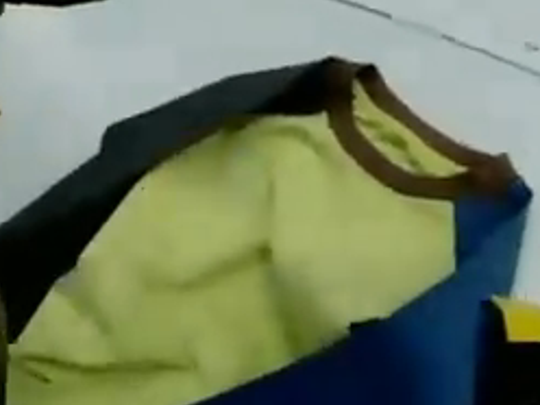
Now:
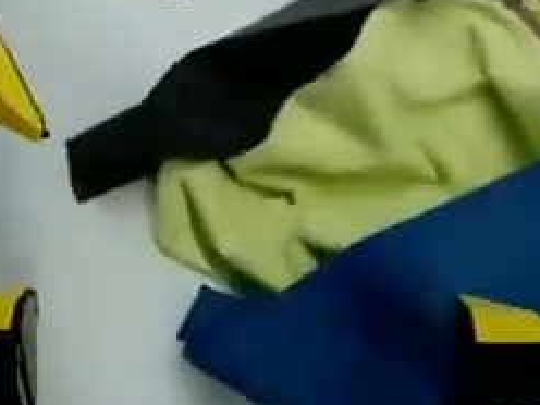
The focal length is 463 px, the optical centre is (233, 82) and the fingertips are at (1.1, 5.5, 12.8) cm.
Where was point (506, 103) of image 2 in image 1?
[278, 280]
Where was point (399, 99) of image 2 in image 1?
[152, 285]
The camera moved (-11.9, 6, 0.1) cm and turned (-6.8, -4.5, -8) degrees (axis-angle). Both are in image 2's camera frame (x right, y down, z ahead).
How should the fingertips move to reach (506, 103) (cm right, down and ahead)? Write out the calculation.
Match in image 1: (278, 280)
Lens distortion: too large to triangulate
Depth by eye ≈ 22.9 cm
Right of the camera ≈ 15.4 cm
Down from the camera ≈ 1.2 cm
From the fingertips = (right, down, depth) − fingertips = (15.4, 1.2, 22.9) − (1.1, 5.5, 12.8) = (14.3, -4.3, 10.1) cm
Between the fingers? no
